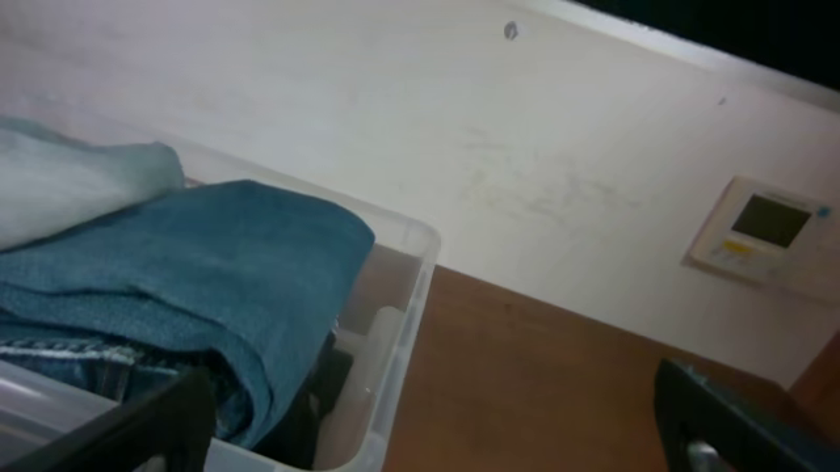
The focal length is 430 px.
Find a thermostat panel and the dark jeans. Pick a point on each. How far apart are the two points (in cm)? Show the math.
Thermostat panel: pixel (764, 227), depth: about 57.2 cm
Dark jeans: pixel (225, 289), depth: about 20.2 cm
Offset in the image plane: about 56.5 cm
Depth offset = 57.2 - 20.2 = 37.0 cm
Total distance = sqrt(offset in the image plane^2 + depth offset^2) = sqrt(56.5^2 + 37.0^2) = 67.5 cm
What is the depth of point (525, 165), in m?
0.587
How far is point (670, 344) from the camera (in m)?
0.651
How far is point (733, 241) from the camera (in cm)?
58.3
